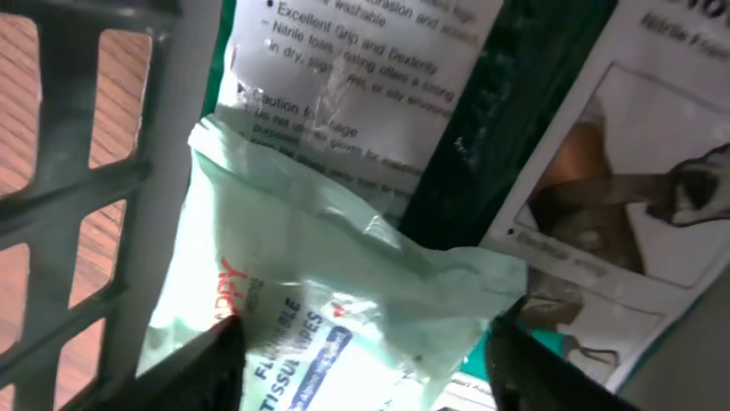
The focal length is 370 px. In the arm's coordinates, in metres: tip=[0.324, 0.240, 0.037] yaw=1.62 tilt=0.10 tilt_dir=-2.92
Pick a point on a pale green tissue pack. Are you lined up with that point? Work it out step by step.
Pale green tissue pack: pixel (366, 308)
Going straight down, the gripper lands at: (363, 336)
Offset right in the image ~ 0.002 m
Offset up in the image ~ 0.012 m
Image right, in the arm's axes = (cos(yaw), sin(yaw)) = (cos(1.62), sin(1.62)) = (-0.049, 0.999)
Image up, in the arm's axes = (-sin(yaw), cos(yaw)) = (-0.999, -0.049)
Move = offset right * image right + offset up * image up = 0.002 * (-0.049, 0.999) + 0.012 * (-0.999, -0.049) = (-0.012, 0.001) m
Goal = tip + move = (0.324, 0.240) + (-0.012, 0.001) = (0.312, 0.241) m
Distance to move = sqrt((-0.012)**2 + 0.001**2) = 0.012 m
Lined up (within 0.02 m)? 0.012 < 0.02, so yes
